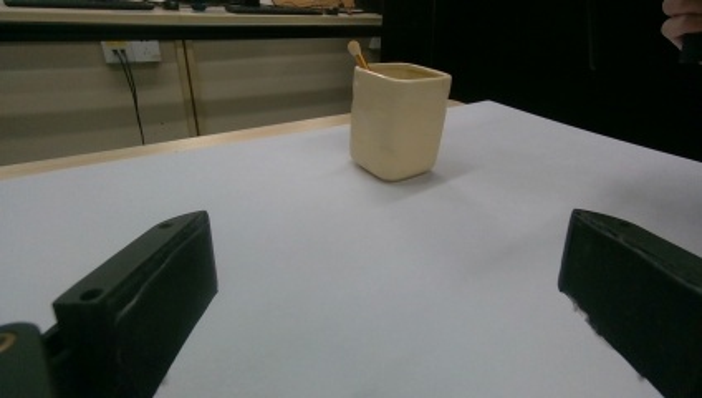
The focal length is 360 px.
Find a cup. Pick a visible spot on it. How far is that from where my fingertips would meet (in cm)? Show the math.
Where the fingertips would meet: pixel (382, 223), depth ≈ 11.4 cm
Cup: pixel (399, 120), depth ≈ 35.2 cm
Ahead = object depth - fingertip depth = 35.2 - 11.4 = 23.8 cm
Right of the fingertips ≈ 3.7 cm
Down from the fingertips ≈ -8.5 cm
Distance = sqrt(ahead^2 + right^2 + down^2) = sqrt(23.8^2 + 3.7^2 + (-8.5)^2) = 25.5 cm
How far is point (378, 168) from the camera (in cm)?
38.7
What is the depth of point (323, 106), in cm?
183.9
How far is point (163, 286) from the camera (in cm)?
6.6
